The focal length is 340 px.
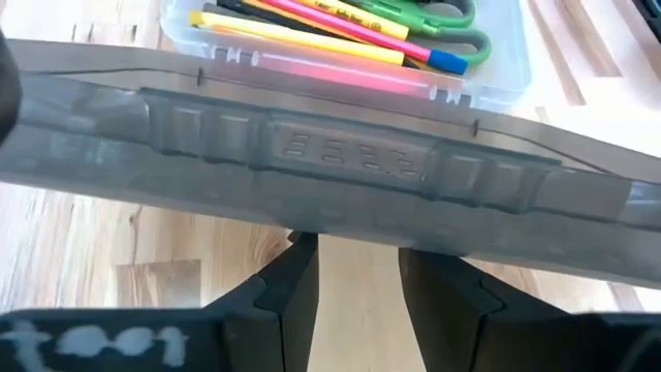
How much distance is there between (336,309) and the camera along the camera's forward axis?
16.7 centimetres

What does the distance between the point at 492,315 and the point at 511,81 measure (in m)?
0.229

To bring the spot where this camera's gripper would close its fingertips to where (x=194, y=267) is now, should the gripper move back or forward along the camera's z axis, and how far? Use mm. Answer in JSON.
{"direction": "forward", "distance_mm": 58}

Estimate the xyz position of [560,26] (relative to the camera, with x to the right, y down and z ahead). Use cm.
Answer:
(19.2, -13.8, 28.0)

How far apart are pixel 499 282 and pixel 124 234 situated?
0.568ft

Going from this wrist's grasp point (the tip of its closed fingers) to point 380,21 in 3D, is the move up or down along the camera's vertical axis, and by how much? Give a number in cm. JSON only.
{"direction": "up", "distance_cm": 13.1}

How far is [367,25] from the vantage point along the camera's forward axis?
8.75 inches

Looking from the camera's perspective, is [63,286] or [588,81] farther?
[588,81]

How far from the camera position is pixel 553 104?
242mm

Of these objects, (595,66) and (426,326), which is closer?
(426,326)

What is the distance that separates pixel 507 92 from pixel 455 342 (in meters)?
0.209

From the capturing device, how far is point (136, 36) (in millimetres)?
222

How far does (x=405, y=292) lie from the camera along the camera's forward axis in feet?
0.324

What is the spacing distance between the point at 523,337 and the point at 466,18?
25.0 centimetres

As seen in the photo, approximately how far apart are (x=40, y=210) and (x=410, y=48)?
232mm

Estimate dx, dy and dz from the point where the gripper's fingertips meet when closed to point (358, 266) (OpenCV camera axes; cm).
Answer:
(0.4, 2.1, 6.8)

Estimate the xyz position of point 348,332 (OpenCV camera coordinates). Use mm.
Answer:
(8, 70, 163)

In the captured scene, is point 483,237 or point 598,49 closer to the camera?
point 483,237

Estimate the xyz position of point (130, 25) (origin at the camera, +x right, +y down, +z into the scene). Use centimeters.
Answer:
(-13.8, -11.2, 22.6)

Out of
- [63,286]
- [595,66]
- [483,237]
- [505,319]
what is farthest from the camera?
[595,66]

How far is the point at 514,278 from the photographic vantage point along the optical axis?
0.606 ft

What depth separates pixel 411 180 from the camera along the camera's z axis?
7.2 cm

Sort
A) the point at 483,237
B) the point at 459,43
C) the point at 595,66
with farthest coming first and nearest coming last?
the point at 595,66
the point at 459,43
the point at 483,237

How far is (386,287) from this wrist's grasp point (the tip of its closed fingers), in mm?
74

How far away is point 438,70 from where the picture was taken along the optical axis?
0.225 meters

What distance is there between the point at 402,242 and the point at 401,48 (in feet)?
0.591

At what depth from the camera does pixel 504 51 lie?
25.1 cm
